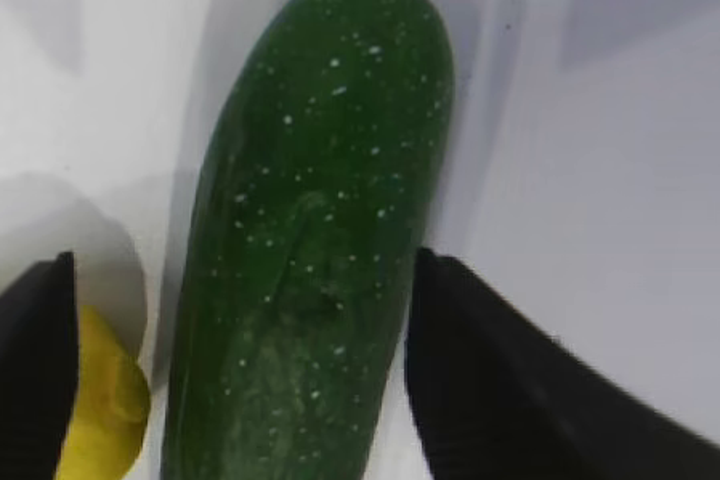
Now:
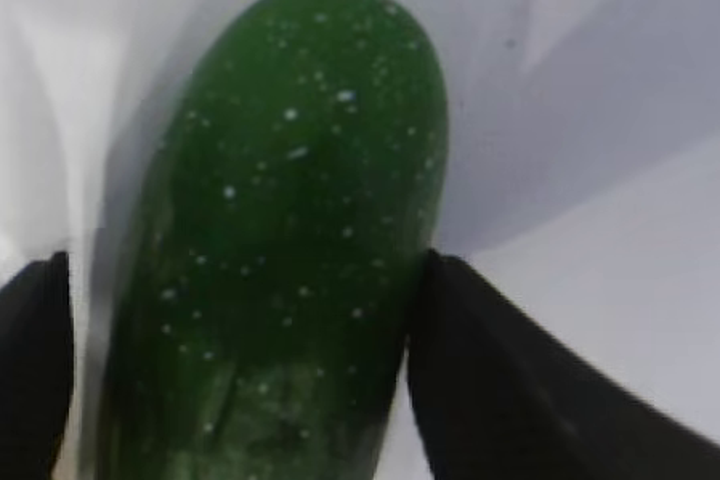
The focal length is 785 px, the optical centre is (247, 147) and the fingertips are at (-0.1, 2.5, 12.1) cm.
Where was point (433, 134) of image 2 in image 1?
[441, 82]
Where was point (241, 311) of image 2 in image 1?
[294, 208]
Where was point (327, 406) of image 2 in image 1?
[357, 286]
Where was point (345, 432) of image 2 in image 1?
[370, 309]
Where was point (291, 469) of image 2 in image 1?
[329, 334]
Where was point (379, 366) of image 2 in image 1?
[397, 258]
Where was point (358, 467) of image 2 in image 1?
[381, 339]
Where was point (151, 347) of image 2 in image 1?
[225, 239]
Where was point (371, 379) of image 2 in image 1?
[390, 268]
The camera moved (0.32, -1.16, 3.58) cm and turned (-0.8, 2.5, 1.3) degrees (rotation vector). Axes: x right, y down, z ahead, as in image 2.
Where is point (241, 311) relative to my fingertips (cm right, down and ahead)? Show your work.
Same point in image 1: (294, 208)
Lens distortion: small
Without the rotation = (294, 208) rotated by (0.8, -2.5, -1.3) degrees = (261, 196)
Shift in y = 196 − 311 = -115 px
Pixels from centre = 196 − 147 = 49 px
Depth = (focal length × move down − pixels from centre × move ahead) ÷ shift = (785 × (-1.16) − 49 × 3.58) ÷ (-115) = (-910.6 − 175.42) ÷ (-115) = -1086.02 ÷ (-115) = 9.4 cm
Right of the camera = (x − centre x) × depth ÷ focal length = (241 − 247) × 9.4 ÷ 785 = -0.1 cm
Down from the camera = (y − centre y) × depth ÷ focal length = (311 − 147) × 9.4 ÷ 785 = 2.0 cm
From the fingertips = (right, down, depth) − fingertips = (-0.1, 2.0, 9.4) − (-0.1, 2.5, 12.1) = (0.0, -0.5, -2.7) cm
Between the fingers? maybe
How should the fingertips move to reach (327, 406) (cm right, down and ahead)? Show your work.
Same point in image 1: (357, 286)
Lens distortion: small
Without the rotation = (357, 286) rotated by (0.8, -2.5, -1.3) degrees = (325, 272)
Shift in y = 272 − 406 = -134 px
Pixels from centre = 272 − 147 = 125 px
Depth = (focal length × move down − pixels from centre × move ahead) ÷ shift = (785 × (-1.16) − 125 × 3.58) ÷ (-134) = (-910.6 − 447.5) ÷ (-134) = -1358.1 ÷ (-134) = 10.1 cm
Right of the camera = (x − centre x) × depth ÷ focal length = (327 − 247) × 10.1 ÷ 785 = 1.0 cm
Down from the camera = (y − centre y) × depth ÷ focal length = (406 − 147) × 10.1 ÷ 785 = 3.3 cm
From the fingertips = (right, down, depth) − fingertips = (1.0, 3.3, 10.1) − (-0.1, 2.5, 12.1) = (1.1, 0.8, -2.0) cm
Between the fingers? yes
